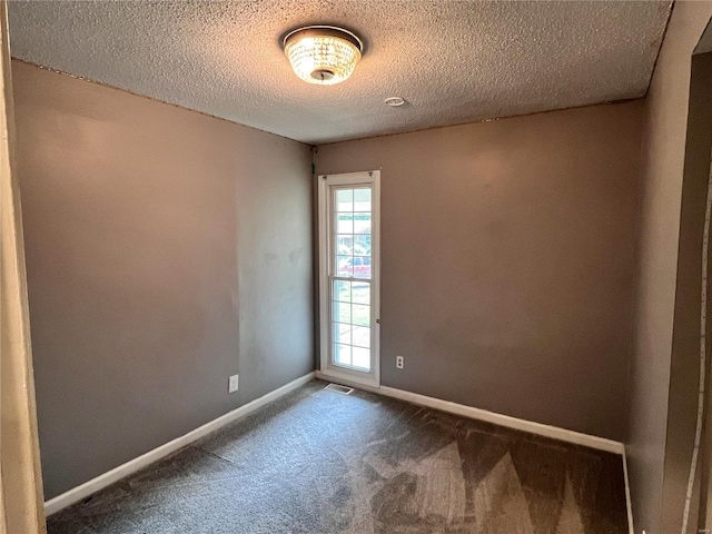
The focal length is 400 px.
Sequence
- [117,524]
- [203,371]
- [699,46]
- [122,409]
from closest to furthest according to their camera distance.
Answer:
[699,46] < [117,524] < [122,409] < [203,371]

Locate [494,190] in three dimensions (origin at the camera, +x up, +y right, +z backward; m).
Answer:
(0.58, 1.05, -3.06)

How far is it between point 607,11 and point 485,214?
1.66 meters

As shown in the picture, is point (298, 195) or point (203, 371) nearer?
point (203, 371)

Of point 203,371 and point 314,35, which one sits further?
point 203,371

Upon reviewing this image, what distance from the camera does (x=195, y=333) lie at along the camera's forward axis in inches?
114

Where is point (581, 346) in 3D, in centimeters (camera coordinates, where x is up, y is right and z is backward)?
(-55, 157, -281)

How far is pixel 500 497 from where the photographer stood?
2307mm

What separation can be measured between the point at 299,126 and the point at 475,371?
7.89 ft

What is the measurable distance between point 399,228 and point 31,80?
2560 millimetres

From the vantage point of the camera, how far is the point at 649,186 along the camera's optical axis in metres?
2.07

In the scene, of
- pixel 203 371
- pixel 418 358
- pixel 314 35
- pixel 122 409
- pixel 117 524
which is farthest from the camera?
pixel 418 358

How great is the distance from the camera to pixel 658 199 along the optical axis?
5.60 ft

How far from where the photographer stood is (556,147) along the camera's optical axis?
2805mm

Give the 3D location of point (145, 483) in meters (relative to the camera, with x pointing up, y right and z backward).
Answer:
(-1.30, -1.26, -2.43)

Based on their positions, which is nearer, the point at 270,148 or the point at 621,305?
the point at 621,305

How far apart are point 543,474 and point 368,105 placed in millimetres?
2595

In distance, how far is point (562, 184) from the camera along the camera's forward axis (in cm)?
280

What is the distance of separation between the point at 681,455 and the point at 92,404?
2.75 metres

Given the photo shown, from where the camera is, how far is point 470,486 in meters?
2.40

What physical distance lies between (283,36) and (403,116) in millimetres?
1370

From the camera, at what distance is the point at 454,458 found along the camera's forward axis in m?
2.69

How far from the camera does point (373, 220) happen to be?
11.9 ft
